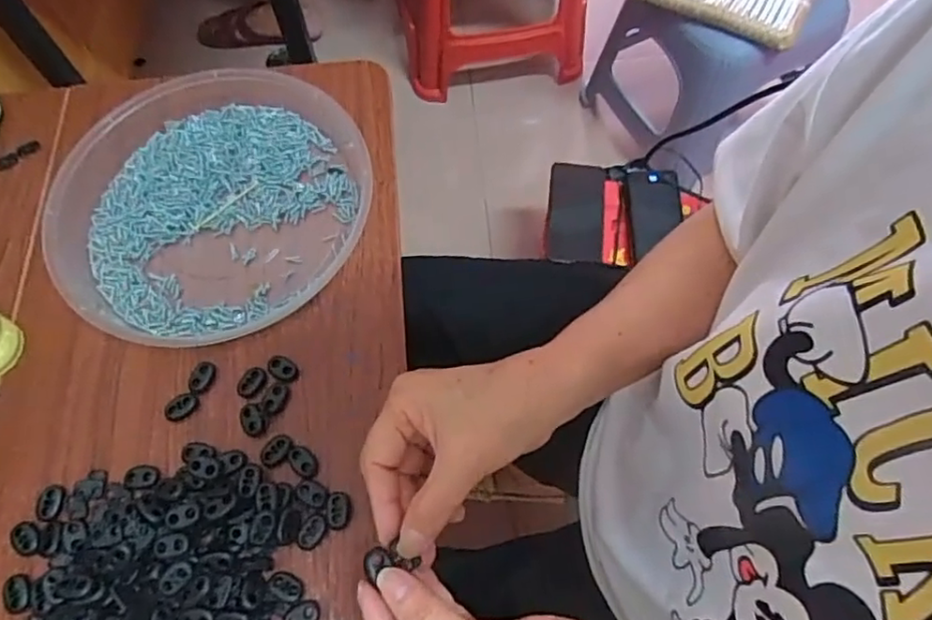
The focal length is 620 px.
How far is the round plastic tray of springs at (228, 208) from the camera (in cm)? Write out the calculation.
Opposite edges: (43, 206), (371, 206)
Real size ≈ 24.8 cm
Size in pixels = 371 - 43 = 328 px
Distance from the camera = focal length · real size / size in pixels = 620 · 24.8 / 328 = 46.9 cm
